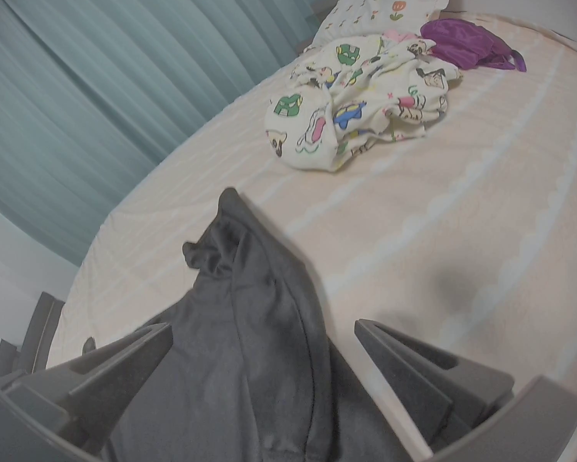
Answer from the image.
depth at the spot at column 116, row 85: 31 inches.
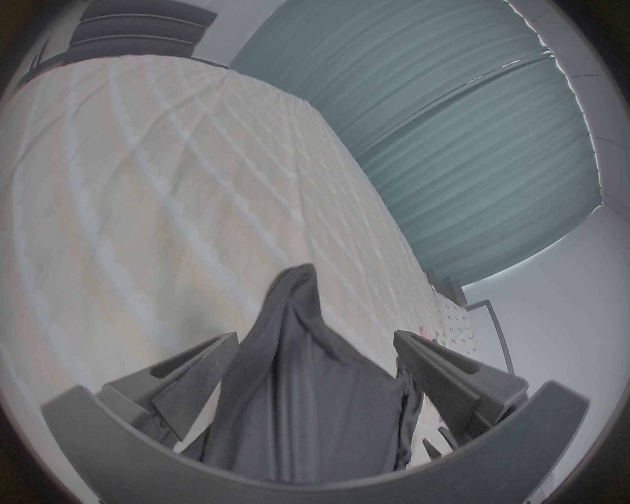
depth at the spot at column 245, row 349: 5 inches.
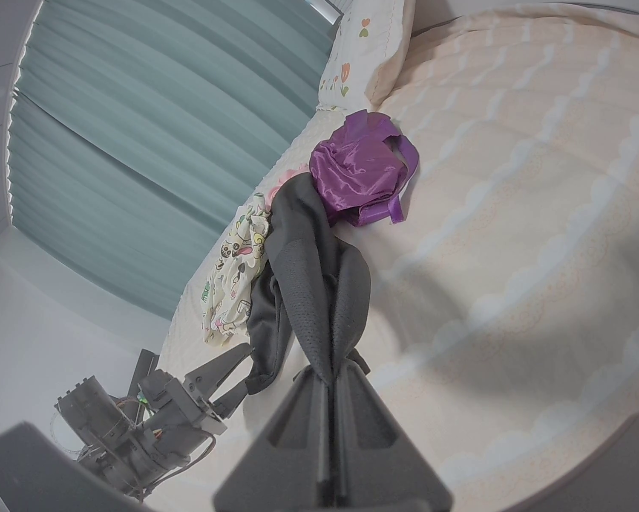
depth at the spot at column 401, row 175: 9 inches.
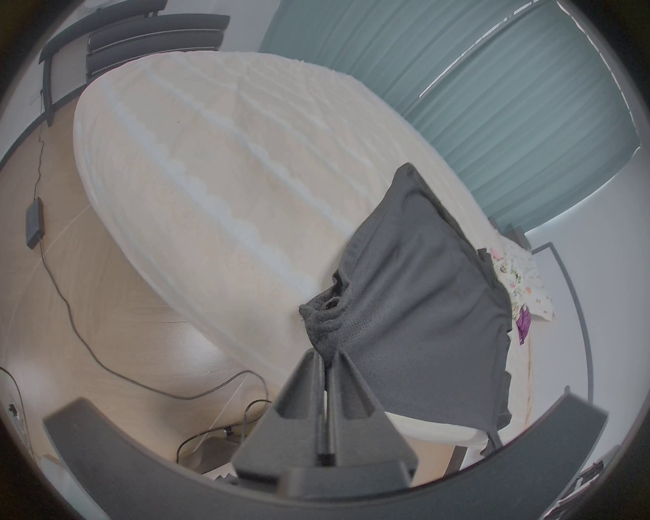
depth at the spot at column 265, row 153: 6 inches.
